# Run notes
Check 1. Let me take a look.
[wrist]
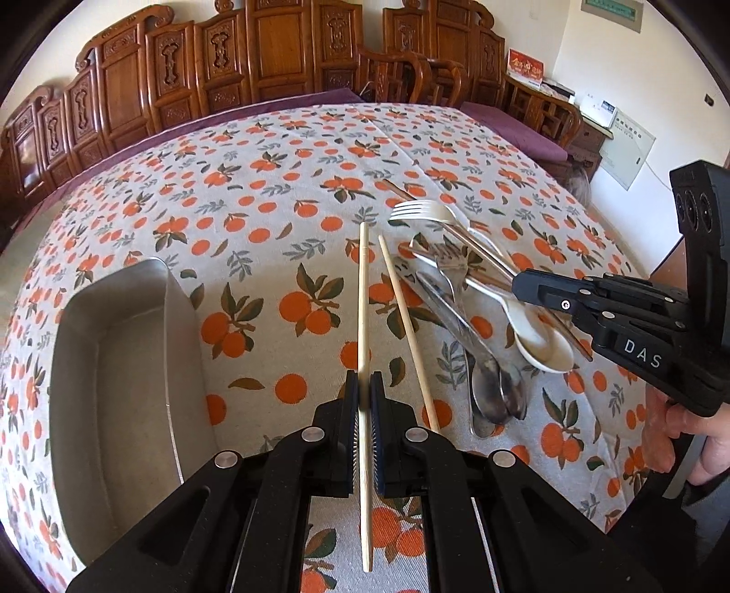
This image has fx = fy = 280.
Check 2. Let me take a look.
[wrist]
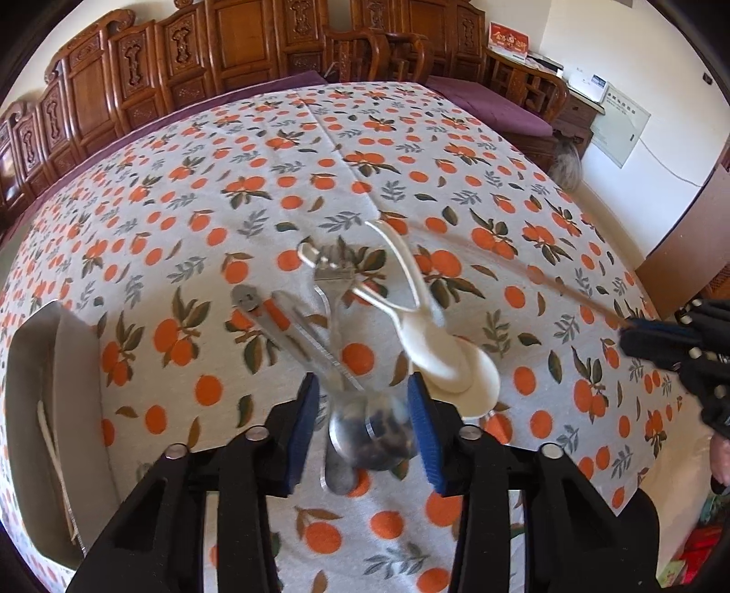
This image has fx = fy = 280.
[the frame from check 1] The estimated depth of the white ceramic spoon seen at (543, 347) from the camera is 0.176 m.
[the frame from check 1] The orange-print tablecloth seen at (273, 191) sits 0.290 m from the camera.
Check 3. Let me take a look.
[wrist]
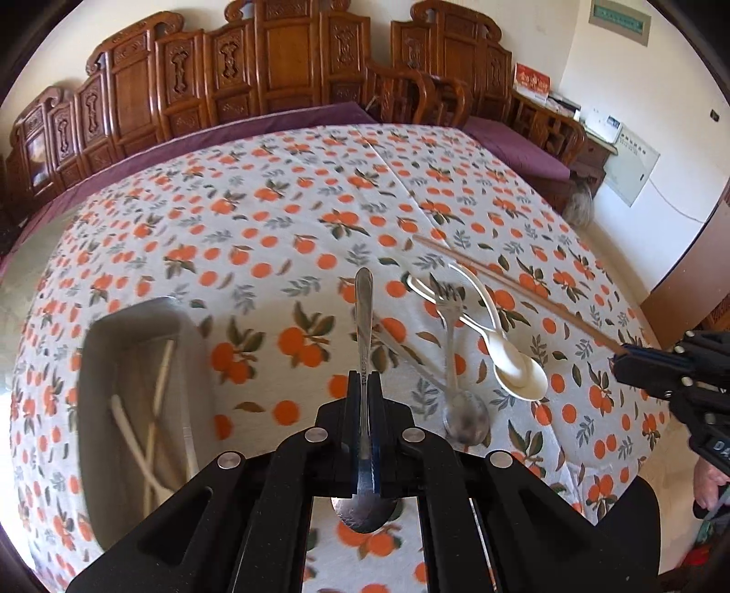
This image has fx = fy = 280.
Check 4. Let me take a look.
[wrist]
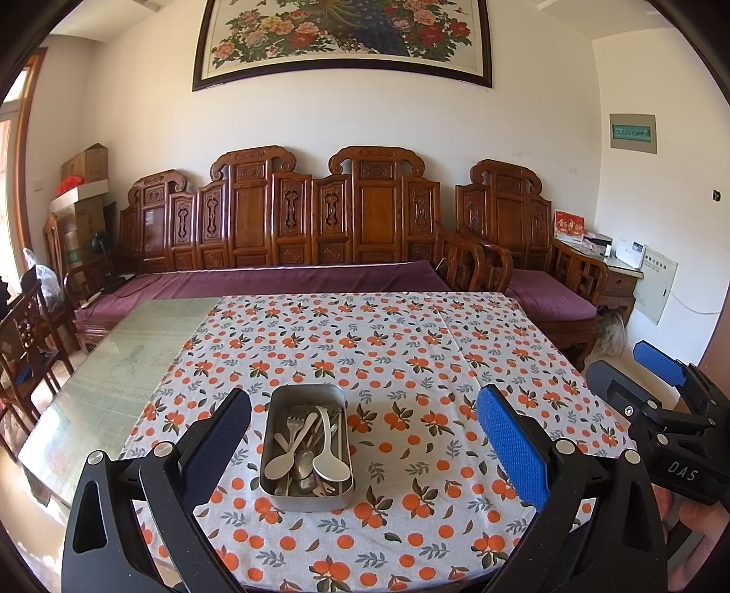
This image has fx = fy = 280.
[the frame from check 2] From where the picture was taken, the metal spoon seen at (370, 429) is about 0.144 m away.
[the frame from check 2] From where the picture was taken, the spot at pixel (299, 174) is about 0.269 m away.
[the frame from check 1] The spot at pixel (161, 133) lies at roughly 0.725 m from the camera.
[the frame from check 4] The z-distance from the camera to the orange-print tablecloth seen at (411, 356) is 0.625 m.
